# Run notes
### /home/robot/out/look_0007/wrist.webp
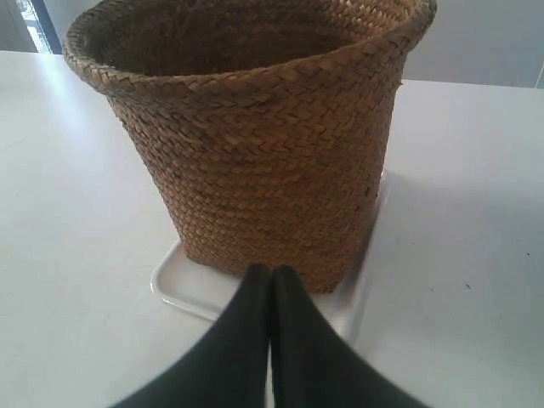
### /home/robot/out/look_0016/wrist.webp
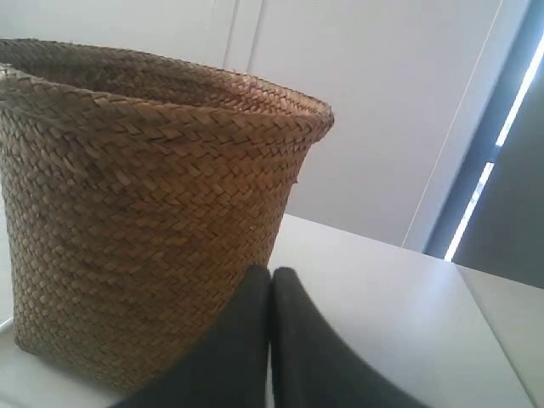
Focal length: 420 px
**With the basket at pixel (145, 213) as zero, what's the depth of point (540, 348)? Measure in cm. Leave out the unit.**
27.2

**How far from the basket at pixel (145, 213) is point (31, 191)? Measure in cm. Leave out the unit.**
7.7

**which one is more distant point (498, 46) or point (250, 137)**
point (498, 46)

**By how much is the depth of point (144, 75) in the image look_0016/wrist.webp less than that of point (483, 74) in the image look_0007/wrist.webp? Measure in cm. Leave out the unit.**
42.7

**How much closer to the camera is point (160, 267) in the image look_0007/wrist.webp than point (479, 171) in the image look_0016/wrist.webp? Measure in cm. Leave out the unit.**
43.2

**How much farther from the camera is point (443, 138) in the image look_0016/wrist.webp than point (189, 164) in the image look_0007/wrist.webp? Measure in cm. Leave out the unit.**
56.5

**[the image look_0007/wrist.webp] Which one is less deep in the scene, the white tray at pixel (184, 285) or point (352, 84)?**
point (352, 84)

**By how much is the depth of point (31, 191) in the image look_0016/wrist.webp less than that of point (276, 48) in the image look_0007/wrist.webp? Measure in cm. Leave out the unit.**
17.5

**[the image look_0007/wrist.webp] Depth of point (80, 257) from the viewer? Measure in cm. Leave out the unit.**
45.0

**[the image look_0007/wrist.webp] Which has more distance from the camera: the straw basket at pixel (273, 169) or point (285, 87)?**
straw basket at pixel (273, 169)

